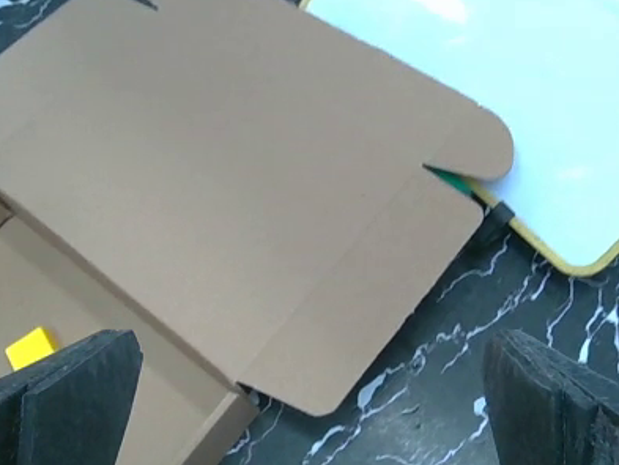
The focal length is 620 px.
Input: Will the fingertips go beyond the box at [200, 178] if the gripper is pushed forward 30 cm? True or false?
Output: True
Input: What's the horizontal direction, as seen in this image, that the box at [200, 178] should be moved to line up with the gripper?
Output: Right
